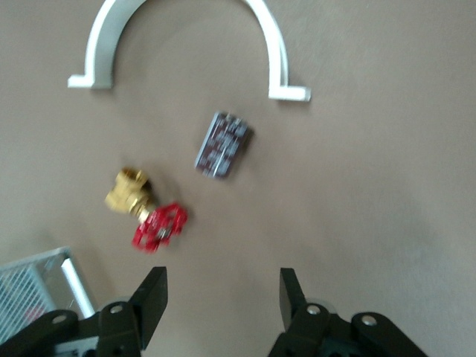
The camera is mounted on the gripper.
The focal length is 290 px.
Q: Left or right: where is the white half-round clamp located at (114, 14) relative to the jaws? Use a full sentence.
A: From the hand's current position, the white half-round clamp located at (114, 14) is to the left.
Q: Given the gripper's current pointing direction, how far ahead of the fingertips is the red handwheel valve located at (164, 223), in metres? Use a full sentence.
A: Only counting the approach direction, the red handwheel valve located at (164, 223) is forward of the fingertip plane by 0.067 m.
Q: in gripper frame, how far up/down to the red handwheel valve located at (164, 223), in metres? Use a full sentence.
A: In gripper coordinates, the vertical correction needed to align with the red handwheel valve located at (164, 223) is 0.023 m up.
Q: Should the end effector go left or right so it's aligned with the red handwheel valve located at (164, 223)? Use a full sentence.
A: The red handwheel valve located at (164, 223) is positioned to the gripper's left.
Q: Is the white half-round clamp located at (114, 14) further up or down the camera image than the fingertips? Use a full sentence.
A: In the camera image, the white half-round clamp located at (114, 14) appears further up.
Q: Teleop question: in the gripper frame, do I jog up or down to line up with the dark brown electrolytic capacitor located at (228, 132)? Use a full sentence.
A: To aim directly at the dark brown electrolytic capacitor located at (228, 132), the end effector must shift, in its own frame, up.
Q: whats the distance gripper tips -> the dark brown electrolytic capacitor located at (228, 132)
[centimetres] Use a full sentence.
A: The distance separating the dark brown electrolytic capacitor located at (228, 132) from the fingertips is 11.5 cm.
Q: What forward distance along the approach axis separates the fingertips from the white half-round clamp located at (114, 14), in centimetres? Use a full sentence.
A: Ignoring sideways offset, the white half-round clamp located at (114, 14) is ahead of the fingertips along the gripper's pointing direction by 7.6 cm.
